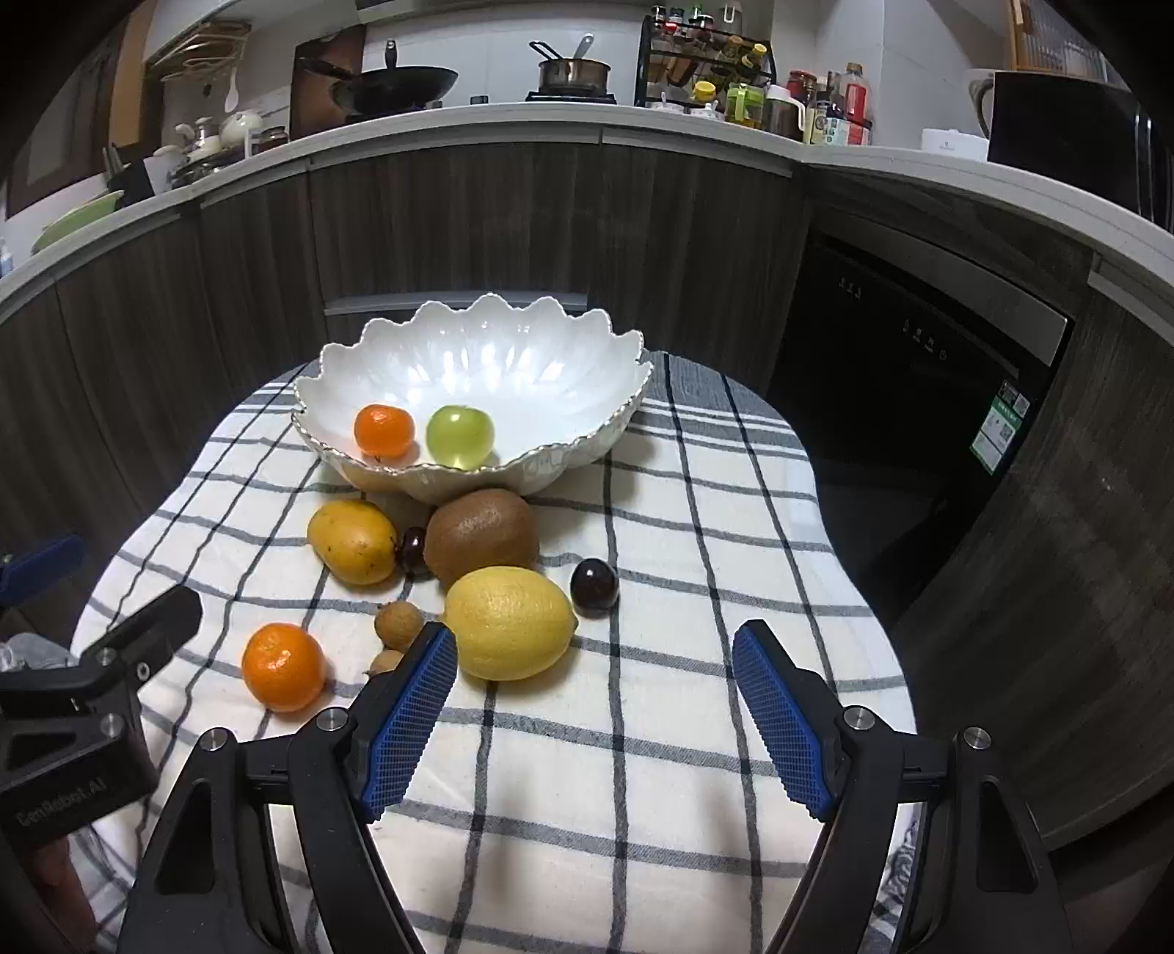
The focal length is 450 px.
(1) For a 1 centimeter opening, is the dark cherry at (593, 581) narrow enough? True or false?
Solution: False
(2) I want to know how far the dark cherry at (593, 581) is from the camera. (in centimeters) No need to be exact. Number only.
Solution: 23
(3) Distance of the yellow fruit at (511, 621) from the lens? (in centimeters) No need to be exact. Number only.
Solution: 18
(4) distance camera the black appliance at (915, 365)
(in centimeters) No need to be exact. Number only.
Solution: 42
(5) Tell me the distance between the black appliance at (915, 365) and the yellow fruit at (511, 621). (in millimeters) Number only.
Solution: 526
